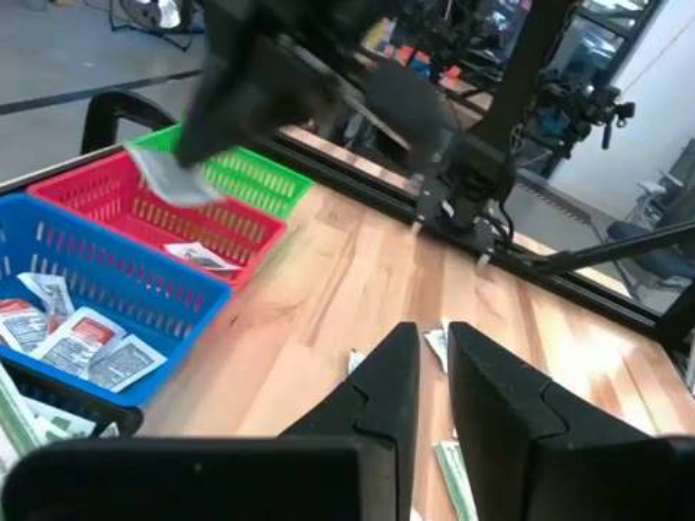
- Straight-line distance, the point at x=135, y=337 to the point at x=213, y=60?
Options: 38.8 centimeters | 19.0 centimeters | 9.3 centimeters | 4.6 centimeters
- 19.0 centimeters
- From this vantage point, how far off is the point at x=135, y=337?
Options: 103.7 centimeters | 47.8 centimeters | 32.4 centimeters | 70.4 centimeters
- 32.4 centimeters
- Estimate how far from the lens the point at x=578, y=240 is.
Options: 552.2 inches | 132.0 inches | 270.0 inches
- 132.0 inches
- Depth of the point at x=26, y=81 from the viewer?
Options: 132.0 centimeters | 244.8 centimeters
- 244.8 centimeters
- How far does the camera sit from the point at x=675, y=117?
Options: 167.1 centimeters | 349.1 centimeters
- 349.1 centimeters
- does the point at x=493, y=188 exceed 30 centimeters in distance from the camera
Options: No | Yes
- Yes
